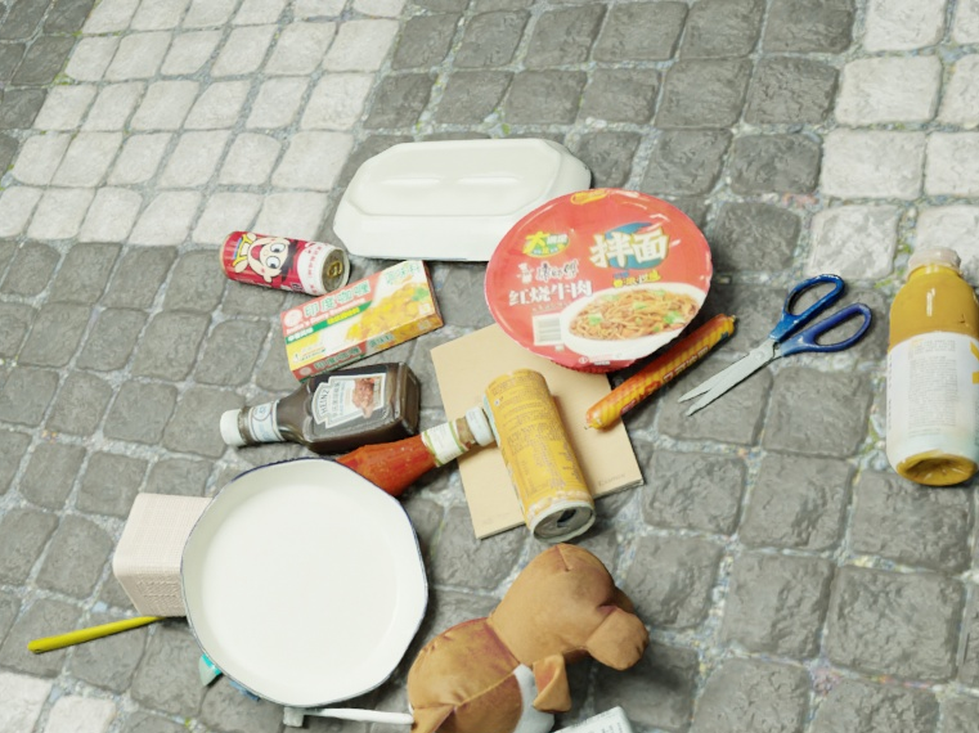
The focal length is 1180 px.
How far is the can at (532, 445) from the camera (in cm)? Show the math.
Endpoints: (508, 373), (569, 540)
Physical size ~ 14.9 cm
Apparent size = sqrt((569 - 508)**2 + (540 - 373)**2) = 178 px
Depth = focal length * physical size / apparent size = 1180 * 14.9 / 178 = 98.8 cm
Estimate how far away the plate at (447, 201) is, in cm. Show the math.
Endpoints: (346, 188), (590, 186)
Physical size ~ 24.2 cm
Apparent size = sqrt((590 - 346)**2 + (188 - 186)**2) = 244 px
Depth = focal length * physical size / apparent size = 1180 * 24.2 / 244 = 117.0 cm
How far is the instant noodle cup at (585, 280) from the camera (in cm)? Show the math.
Endpoints: (484, 280), (712, 280)
Physical size ~ 20.0 cm
Apparent size = 712 - 484 = 228 px
Depth = focal length * physical size / apparent size = 1180 * 20.0 / 228 = 103.5 cm
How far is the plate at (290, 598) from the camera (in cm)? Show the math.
Endpoints: (304, 458), (304, 708)
Physical size ~ 20.9 cm
Apparent size = 708 - 458 = 250 px
Depth = focal length * physical size / apparent size = 1180 * 20.9 / 250 = 98.6 cm
